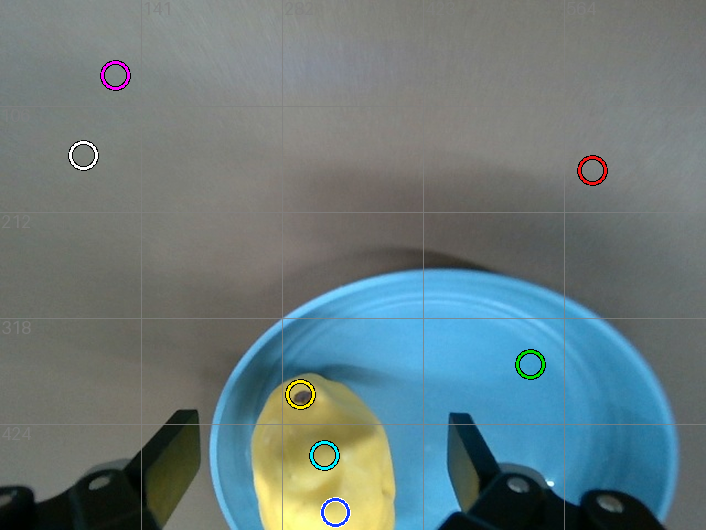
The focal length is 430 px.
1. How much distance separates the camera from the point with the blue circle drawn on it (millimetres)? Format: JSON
{"value_mm": 149}
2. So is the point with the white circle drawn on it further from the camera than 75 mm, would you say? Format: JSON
{"value": true}
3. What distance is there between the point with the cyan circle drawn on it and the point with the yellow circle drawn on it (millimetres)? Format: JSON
{"value_mm": 25}
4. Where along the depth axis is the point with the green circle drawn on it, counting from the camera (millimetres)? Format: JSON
{"value_mm": 186}
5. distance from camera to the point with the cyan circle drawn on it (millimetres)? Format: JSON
{"value_mm": 148}
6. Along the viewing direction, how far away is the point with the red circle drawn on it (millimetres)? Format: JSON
{"value_mm": 168}
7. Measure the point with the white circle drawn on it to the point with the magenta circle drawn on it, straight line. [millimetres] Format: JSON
{"value_mm": 37}
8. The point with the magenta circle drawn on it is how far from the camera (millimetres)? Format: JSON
{"value_mm": 170}
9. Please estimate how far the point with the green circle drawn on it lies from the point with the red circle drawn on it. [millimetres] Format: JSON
{"value_mm": 85}
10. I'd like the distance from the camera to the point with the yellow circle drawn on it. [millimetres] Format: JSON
{"value_mm": 163}
